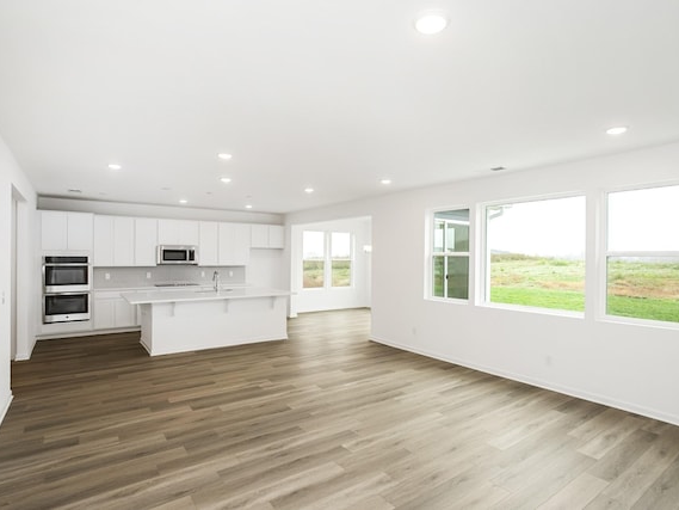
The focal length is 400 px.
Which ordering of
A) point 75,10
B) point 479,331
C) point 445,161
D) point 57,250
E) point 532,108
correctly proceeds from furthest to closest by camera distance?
1. point 57,250
2. point 479,331
3. point 445,161
4. point 532,108
5. point 75,10

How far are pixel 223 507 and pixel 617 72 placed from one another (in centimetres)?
334

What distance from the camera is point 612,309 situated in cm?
404

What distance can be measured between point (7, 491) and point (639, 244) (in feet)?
17.6

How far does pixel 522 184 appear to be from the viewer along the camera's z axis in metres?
4.73

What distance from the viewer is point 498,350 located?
4.96 metres

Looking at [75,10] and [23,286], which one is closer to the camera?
[75,10]

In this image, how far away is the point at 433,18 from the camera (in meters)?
1.74

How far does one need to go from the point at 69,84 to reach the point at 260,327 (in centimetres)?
501

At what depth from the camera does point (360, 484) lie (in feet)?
8.55

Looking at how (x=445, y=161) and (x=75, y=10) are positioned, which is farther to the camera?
(x=445, y=161)

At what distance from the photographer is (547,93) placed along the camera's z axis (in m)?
2.51

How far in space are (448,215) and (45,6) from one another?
5.06m

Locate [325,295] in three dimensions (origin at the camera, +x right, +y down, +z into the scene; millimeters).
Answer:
(-362, 1069, 10683)

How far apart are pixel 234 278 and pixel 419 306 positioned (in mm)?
4883

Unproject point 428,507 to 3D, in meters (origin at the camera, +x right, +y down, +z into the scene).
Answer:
(0.53, 1.48, 2.36)

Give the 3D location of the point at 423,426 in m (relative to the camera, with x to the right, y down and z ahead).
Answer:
(0.72, 1.48, 3.46)

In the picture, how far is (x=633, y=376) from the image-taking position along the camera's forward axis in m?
3.73

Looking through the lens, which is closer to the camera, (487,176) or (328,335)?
(487,176)

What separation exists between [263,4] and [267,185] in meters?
4.42

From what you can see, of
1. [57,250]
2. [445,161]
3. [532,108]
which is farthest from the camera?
[57,250]

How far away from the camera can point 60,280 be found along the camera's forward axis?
7.01 metres

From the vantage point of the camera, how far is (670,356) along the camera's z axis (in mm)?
3496
